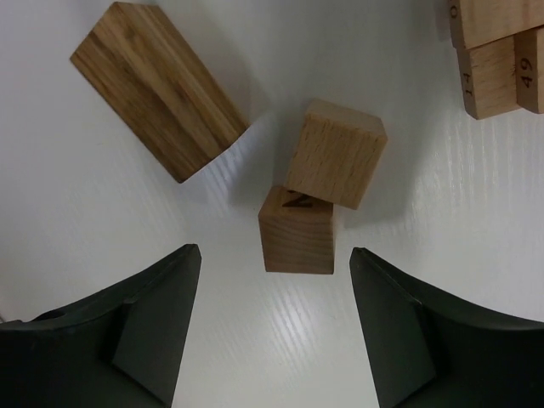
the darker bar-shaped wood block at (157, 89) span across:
0.039 metres
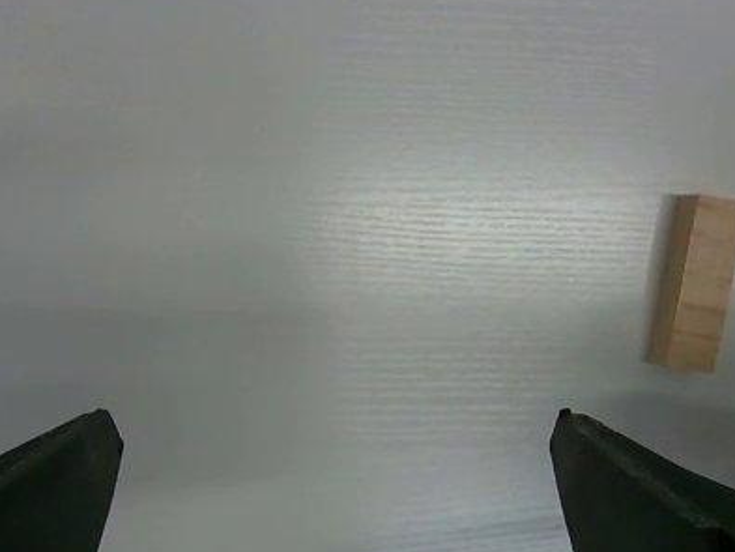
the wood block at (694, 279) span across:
0.030 metres
